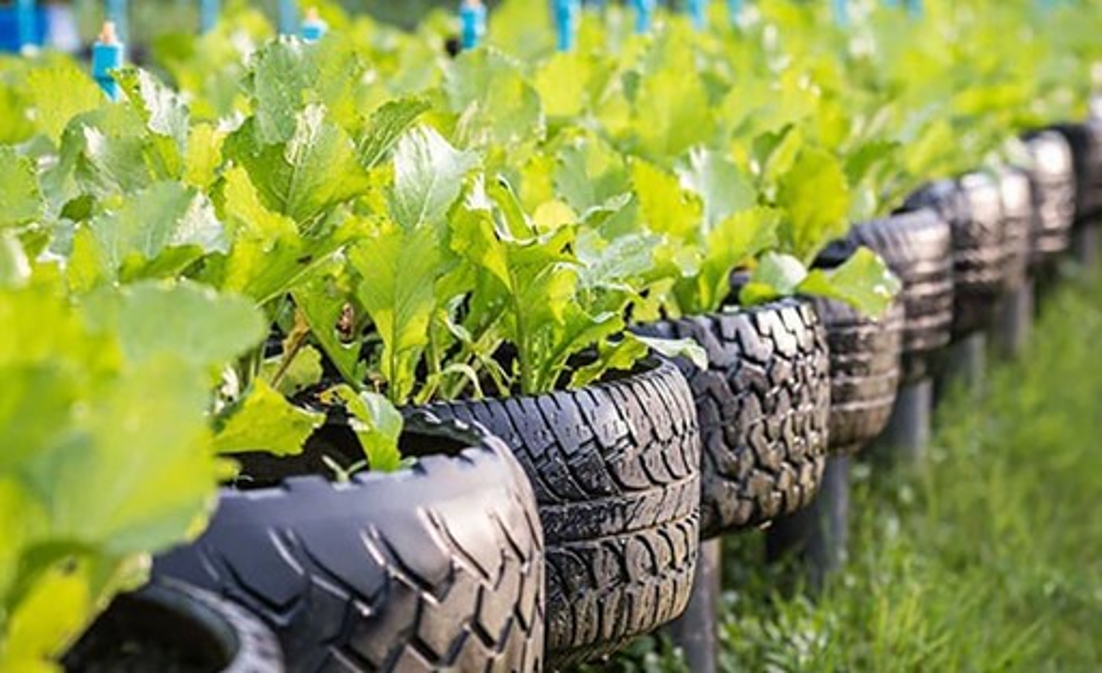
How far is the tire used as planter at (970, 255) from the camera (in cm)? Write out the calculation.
Opposite edges: (934, 182), (986, 328)
Actual size ≈ 33.9 cm
Apparent size = √((986 − 934)² + (328 − 182)²) = 155 px
Focal length ≈ 2340 px
Depth = focal length × actual size / apparent size = 2340 × 33.9 / 155 = 511.8 cm
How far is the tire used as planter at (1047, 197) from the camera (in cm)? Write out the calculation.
Opposite edges: (1048, 130), (1057, 255)
Actual size ≈ 34.2 cm
Apparent size = √((1057 − 1048)² + (255 − 130)²) = 125 px
Depth = focal length × actual size / apparent size = 2340 × 34.2 / 125 = 640.2 cm
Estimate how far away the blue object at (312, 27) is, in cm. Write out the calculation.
Opposite edges: (312, 8), (312, 41)
Actual size ≈ 5.1 cm
Apparent size = 41 − 8 = 33 px
Depth = focal length × actual size / apparent size = 2340 × 5.1 / 33 = 361.6 cm
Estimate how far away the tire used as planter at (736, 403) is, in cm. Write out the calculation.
Opposite edges: (721, 312), (784, 515)
Actual size ≈ 29.2 cm
Apparent size = √((784 − 721)² + (515 − 312)²) = 213 px
Depth = focal length × actual size / apparent size = 2340 × 29.2 / 213 = 320.8 cm
